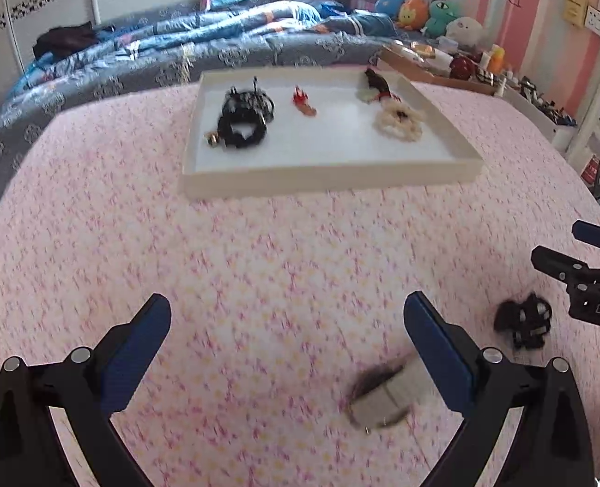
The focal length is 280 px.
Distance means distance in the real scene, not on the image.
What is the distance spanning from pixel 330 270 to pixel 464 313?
0.397 ft

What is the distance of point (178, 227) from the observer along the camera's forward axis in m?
0.232

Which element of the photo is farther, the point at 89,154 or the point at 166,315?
the point at 89,154

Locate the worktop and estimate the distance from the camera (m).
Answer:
[263,255], 0.224 m

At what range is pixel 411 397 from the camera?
0.138 meters

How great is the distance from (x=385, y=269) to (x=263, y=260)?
99mm

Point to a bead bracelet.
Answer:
(399, 124)

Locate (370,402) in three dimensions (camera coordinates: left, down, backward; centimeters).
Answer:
(-4.2, 9.5, -14.7)

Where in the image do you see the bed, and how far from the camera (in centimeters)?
(193, 47), 61.2 centimeters

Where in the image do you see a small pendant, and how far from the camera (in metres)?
(305, 103), 0.354 metres

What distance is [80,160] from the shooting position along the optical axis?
0.898 feet

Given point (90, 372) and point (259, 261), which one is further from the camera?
point (259, 261)

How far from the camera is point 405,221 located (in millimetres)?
257

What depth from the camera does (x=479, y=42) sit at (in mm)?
744

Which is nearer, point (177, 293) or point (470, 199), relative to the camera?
point (177, 293)

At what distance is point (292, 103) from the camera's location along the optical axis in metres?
0.363

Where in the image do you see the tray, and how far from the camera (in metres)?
(332, 178), 0.257 metres

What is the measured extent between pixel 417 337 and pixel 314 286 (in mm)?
117

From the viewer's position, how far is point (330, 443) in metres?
0.148

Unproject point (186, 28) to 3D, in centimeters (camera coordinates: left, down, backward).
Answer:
(55.7, -106.1, -103.8)

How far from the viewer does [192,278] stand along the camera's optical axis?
0.207 m

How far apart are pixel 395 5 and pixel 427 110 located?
126.7 cm
